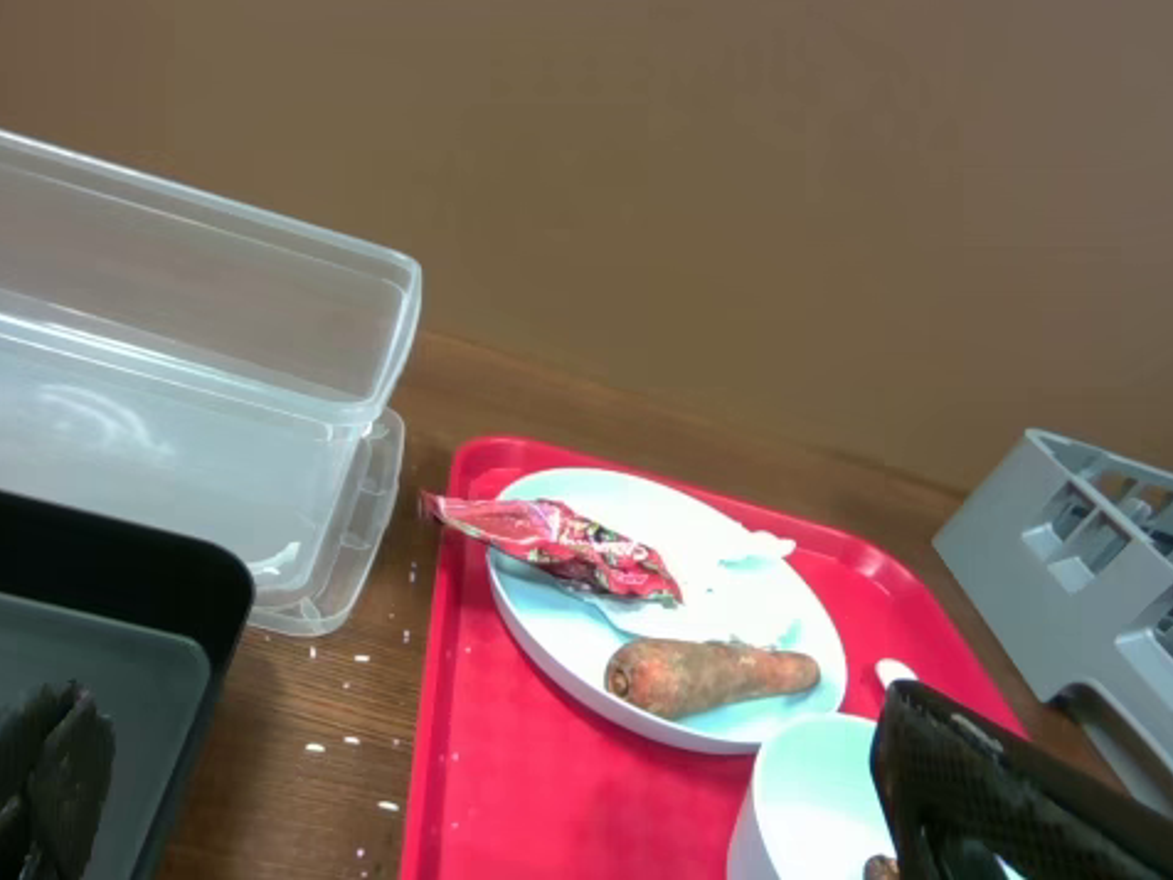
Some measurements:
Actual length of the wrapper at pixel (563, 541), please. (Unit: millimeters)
111 mm
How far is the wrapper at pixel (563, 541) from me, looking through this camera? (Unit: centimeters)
37.2 cm
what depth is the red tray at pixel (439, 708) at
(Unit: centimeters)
30.9 cm
